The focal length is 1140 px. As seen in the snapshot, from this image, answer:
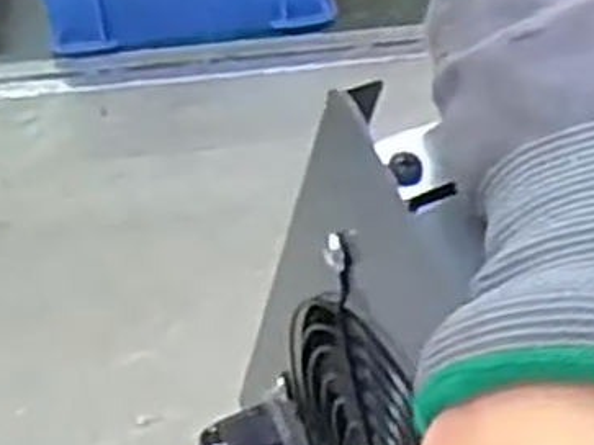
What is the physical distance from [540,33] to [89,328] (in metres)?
0.432

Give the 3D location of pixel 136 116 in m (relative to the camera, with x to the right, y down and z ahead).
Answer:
(-0.105, -0.069, 0.769)

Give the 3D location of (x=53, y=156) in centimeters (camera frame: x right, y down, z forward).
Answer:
(-15.4, -4.2, 74.3)

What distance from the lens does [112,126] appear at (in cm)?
76.1

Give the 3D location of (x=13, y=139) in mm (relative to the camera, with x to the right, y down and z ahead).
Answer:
(-180, -53, 754)

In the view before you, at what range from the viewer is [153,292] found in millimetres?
637

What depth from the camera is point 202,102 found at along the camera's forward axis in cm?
77.6

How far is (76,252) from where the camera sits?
0.674 metres

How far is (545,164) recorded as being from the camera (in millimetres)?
206

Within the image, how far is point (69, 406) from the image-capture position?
563mm

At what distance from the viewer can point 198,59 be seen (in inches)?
32.29

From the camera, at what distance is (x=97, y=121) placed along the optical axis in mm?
766

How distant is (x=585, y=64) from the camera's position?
20.9 centimetres
